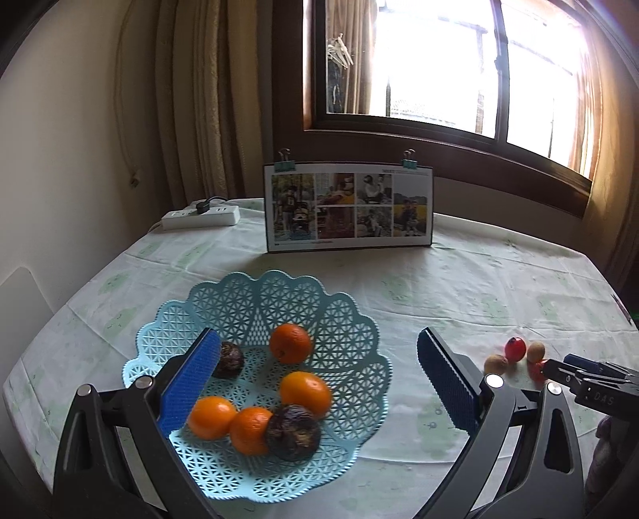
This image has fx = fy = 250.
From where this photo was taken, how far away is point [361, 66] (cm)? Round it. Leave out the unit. 73
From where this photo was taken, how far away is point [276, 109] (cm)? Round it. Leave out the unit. 71
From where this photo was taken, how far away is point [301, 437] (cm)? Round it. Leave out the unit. 13
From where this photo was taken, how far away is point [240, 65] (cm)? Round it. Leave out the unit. 54
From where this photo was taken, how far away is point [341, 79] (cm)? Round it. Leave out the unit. 77
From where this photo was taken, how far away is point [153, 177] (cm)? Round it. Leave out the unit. 70
